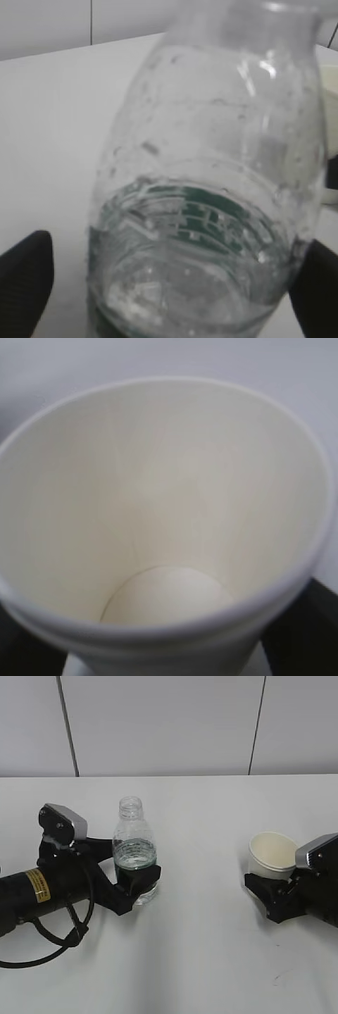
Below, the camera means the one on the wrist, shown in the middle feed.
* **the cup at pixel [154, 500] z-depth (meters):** 0.13
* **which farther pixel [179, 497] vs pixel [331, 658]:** pixel [179, 497]
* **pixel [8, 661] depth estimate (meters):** 0.07
